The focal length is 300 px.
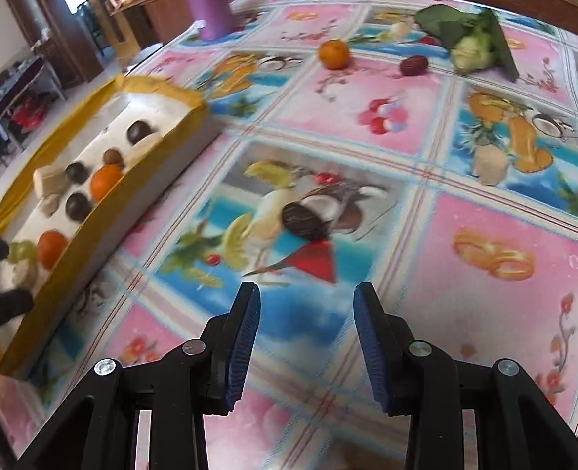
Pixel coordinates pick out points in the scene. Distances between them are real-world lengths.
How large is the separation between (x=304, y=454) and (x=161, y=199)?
0.198 m

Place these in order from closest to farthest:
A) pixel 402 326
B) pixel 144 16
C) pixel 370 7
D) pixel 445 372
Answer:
1. pixel 445 372
2. pixel 402 326
3. pixel 370 7
4. pixel 144 16

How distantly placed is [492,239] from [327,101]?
0.564ft

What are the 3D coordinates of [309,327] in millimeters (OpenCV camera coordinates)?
(10, 47, 151)

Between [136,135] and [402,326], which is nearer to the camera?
[402,326]

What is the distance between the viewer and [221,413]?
70mm

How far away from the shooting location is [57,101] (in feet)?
8.978

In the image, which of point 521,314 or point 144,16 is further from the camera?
point 144,16

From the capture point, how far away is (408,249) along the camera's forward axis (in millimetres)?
158

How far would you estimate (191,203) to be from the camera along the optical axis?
0.695ft

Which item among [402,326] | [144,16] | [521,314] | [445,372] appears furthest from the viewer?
[144,16]

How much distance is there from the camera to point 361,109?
8.88 inches

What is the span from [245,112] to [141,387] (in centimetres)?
23.9

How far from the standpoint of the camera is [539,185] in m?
0.155

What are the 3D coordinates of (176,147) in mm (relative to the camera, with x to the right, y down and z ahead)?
(-85, -64, 211)

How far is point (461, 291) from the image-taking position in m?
0.139

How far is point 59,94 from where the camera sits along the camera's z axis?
262.0 centimetres

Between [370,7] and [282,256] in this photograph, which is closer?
[282,256]

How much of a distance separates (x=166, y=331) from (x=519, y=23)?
1.648ft

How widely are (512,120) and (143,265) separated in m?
0.307

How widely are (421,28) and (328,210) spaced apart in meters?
0.289

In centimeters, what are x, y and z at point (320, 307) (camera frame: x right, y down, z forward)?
(1.6, 3.8, 15.4)

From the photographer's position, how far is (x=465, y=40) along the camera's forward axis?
0.206m
